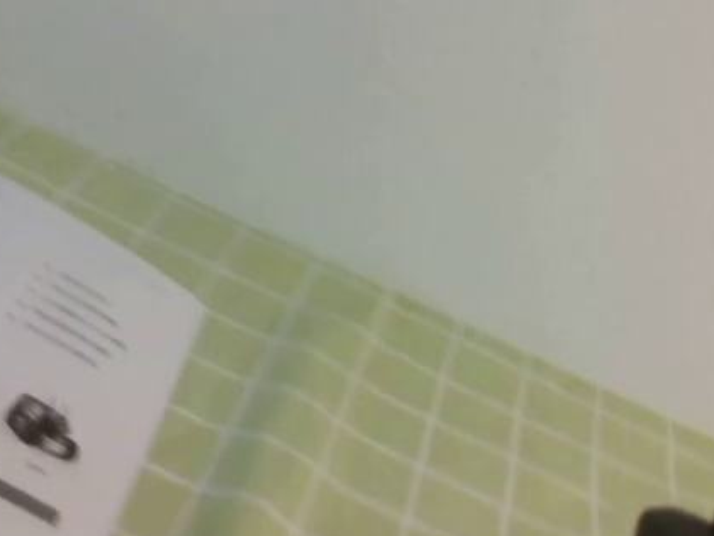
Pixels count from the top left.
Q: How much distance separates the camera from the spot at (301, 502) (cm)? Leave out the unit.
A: 45.9
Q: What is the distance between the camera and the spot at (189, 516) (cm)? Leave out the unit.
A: 42.5
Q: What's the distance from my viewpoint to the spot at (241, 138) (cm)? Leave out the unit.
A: 59.7
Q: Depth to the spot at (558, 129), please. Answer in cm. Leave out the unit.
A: 56.3
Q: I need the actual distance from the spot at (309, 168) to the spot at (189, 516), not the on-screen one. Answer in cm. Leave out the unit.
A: 24.3
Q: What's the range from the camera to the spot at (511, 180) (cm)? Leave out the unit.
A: 58.4
